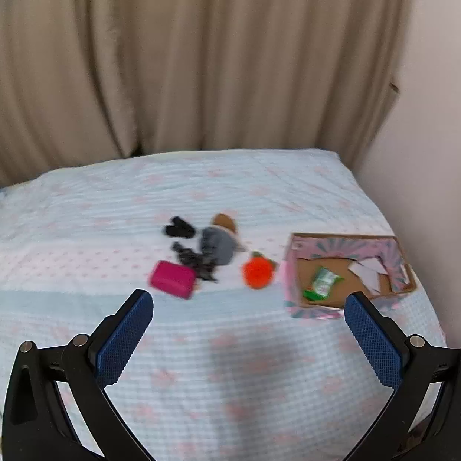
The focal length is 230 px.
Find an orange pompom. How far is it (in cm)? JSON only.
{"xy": [258, 270], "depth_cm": 53.2}
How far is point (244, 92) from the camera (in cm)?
76.0
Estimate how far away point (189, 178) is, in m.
0.754
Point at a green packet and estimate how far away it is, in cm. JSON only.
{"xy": [320, 287], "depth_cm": 51.4}
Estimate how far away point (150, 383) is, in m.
0.369
